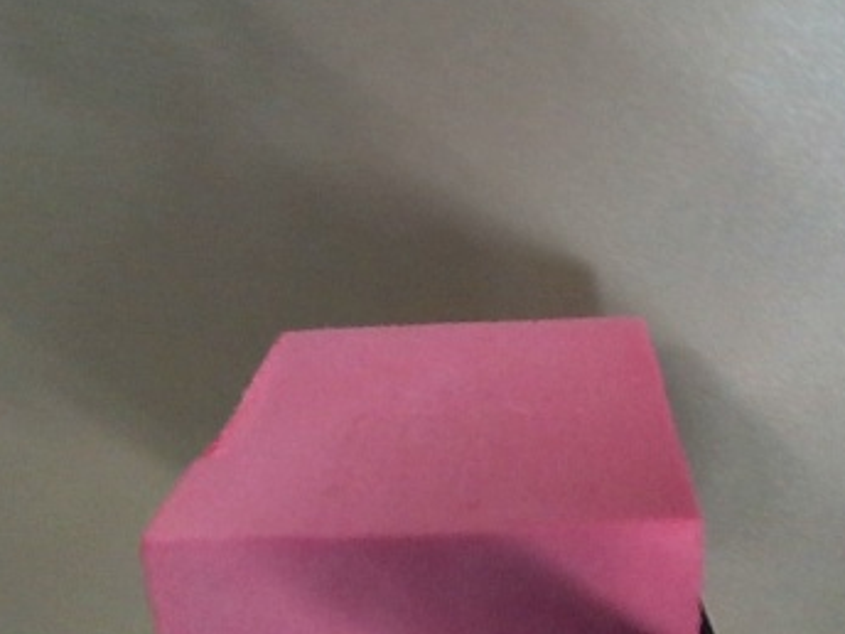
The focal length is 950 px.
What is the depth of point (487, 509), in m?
0.10
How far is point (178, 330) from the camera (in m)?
0.19
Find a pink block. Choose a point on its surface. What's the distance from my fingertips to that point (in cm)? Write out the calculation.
Where the fingertips would meet: pixel (471, 593), depth ≈ 16.4 cm
Pink block: pixel (426, 561), depth ≈ 9.8 cm
Ahead = object depth - fingertip depth = 9.8 - 16.4 = -6.6 cm
Right of the fingertips ≈ 0.0 cm
Down from the fingertips ≈ -2.7 cm
Distance = sqrt(ahead^2 + right^2 + down^2) = sqrt((-6.6)^2 + 0.0^2 + (-2.7)^2) = 7.1 cm
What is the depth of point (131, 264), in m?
0.18
